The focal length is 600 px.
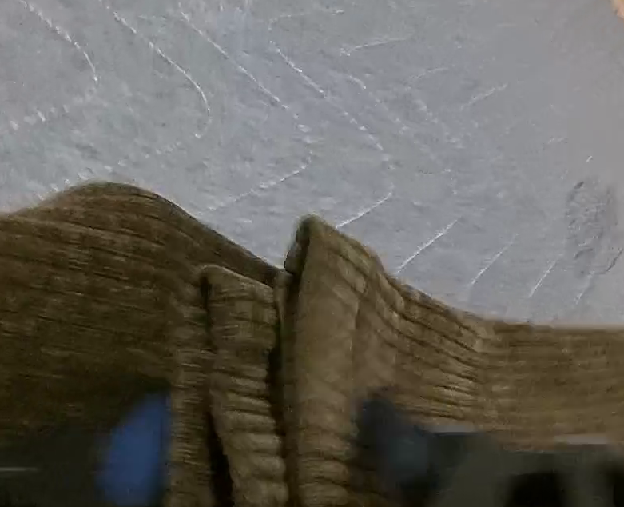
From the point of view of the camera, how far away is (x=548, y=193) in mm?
431

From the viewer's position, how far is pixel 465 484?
86mm

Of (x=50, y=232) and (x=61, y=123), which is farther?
(x=61, y=123)

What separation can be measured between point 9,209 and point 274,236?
0.366 feet

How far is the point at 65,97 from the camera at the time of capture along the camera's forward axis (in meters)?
0.227

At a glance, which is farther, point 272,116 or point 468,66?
point 468,66

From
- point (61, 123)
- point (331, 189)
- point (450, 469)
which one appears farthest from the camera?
point (331, 189)

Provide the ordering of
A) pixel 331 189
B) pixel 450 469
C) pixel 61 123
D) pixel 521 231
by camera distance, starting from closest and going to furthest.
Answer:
1. pixel 450 469
2. pixel 61 123
3. pixel 331 189
4. pixel 521 231

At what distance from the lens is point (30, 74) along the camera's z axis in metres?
0.221

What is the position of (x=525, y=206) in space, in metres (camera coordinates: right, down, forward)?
(0.150, -0.033, 0.400)

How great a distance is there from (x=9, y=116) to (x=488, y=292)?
0.851 ft

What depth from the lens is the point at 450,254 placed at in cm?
32.4

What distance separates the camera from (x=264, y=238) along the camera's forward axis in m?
0.253

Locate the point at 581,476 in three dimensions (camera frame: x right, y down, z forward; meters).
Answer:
(0.044, 0.036, 0.085)

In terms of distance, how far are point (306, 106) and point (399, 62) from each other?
0.114 metres

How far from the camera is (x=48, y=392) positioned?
0.136 m

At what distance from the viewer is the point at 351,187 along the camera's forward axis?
302mm

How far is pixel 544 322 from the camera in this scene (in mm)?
349

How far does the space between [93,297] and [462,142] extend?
30.0 cm

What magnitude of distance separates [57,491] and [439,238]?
0.896 feet

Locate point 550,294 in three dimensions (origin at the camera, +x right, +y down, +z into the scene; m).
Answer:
(0.155, 0.026, 0.368)

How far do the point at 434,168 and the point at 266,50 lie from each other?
122 mm

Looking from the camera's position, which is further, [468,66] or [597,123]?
[597,123]
